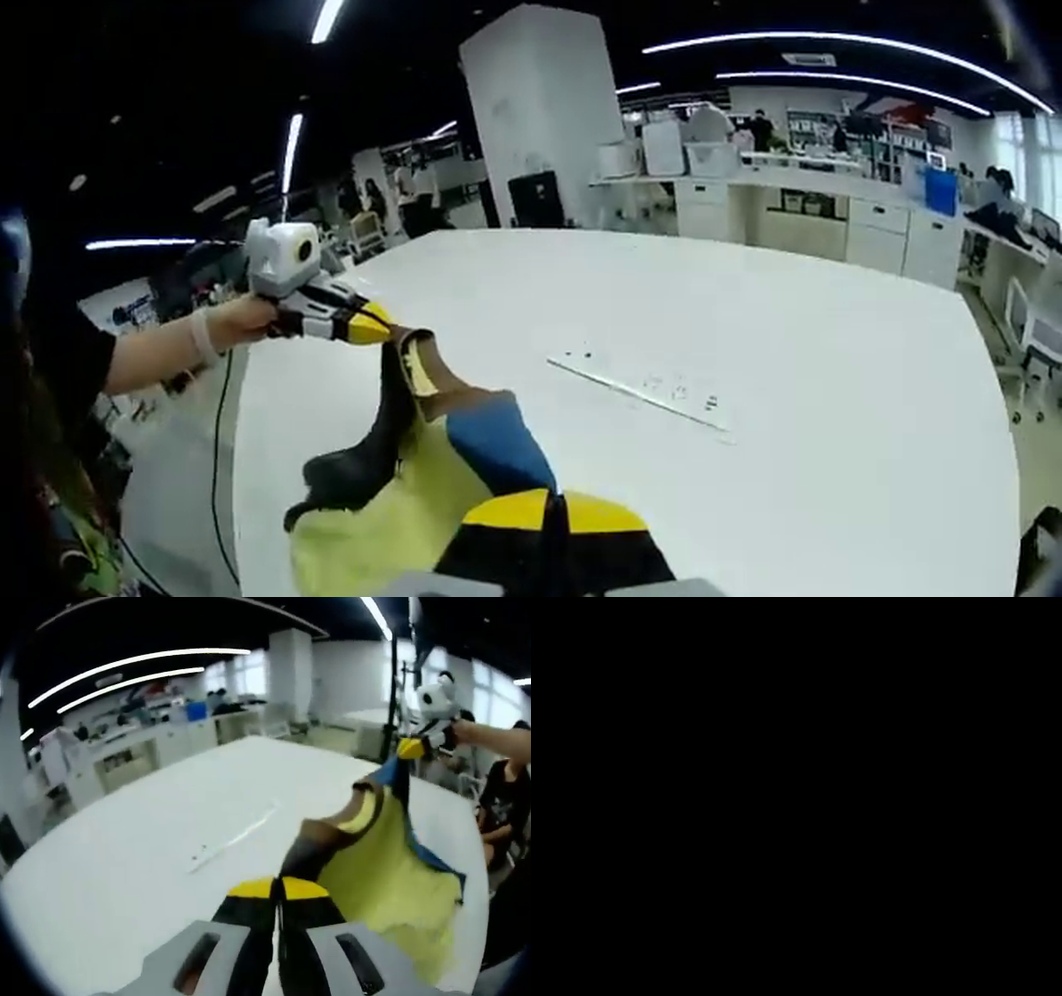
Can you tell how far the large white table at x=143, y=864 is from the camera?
~32 cm.
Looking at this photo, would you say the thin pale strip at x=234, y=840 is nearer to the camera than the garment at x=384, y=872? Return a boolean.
False
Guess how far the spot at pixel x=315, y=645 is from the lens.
~365 cm.
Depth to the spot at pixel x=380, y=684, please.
~320 cm.
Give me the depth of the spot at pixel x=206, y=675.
~503 cm.
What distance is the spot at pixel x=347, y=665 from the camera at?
~345 cm.
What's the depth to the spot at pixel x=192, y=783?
~62 cm.
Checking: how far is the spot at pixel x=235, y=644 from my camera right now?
~398 cm.
